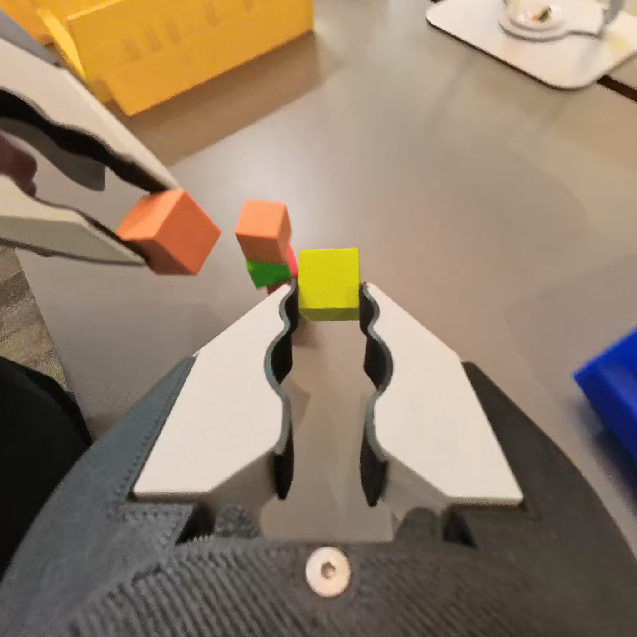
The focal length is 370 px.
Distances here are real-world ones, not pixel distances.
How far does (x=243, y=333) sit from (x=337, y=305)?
50 mm

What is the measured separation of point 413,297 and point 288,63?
1.169 ft

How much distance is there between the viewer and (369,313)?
123 millimetres

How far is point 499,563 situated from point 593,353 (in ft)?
0.874

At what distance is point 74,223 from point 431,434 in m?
0.138

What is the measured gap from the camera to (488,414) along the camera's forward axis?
7.7 centimetres

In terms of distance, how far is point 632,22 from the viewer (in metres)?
0.412

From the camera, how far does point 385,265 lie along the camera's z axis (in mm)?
306

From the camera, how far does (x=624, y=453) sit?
224 millimetres

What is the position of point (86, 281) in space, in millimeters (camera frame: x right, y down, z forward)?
(-203, -33, 330)

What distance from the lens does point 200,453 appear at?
0.071m

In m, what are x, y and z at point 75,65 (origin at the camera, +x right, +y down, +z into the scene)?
(-0.252, -0.265, 0.393)

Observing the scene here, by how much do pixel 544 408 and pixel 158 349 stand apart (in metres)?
0.285

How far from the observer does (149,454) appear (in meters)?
0.071

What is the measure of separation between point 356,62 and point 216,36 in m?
0.163

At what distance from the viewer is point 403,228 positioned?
32.1cm

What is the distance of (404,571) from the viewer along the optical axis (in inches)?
1.95

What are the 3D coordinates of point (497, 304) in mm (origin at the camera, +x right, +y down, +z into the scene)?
(139, -11, 279)
